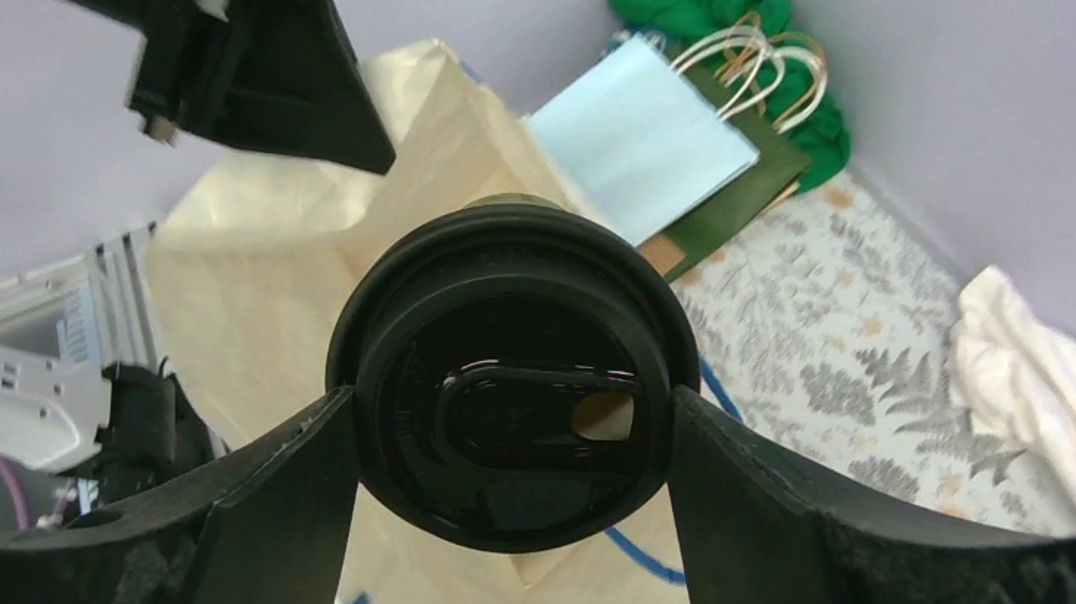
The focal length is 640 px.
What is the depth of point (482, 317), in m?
0.136
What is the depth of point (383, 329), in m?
0.134
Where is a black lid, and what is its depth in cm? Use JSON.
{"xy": [519, 382], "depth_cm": 14.0}
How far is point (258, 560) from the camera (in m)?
0.087
